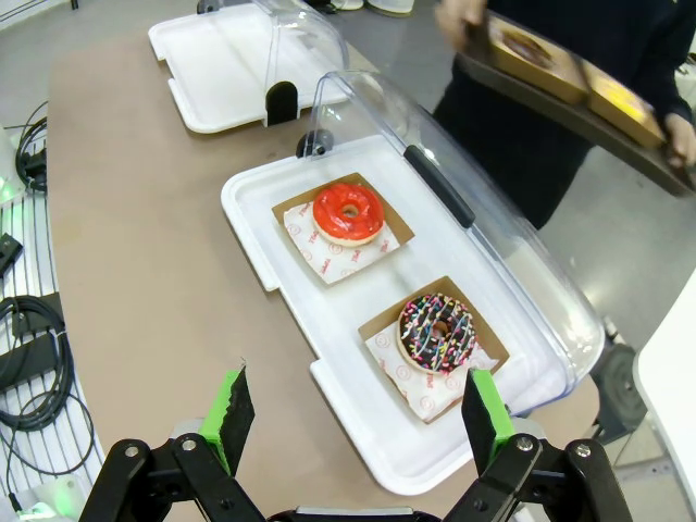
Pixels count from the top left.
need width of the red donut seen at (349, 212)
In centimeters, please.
It measures about 9.0 cm.

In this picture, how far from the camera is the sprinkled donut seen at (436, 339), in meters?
0.427 m or so.

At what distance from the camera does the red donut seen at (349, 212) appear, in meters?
0.506 m from the camera.

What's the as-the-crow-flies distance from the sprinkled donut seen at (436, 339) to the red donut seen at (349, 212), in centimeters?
It comes to 19.6 cm.

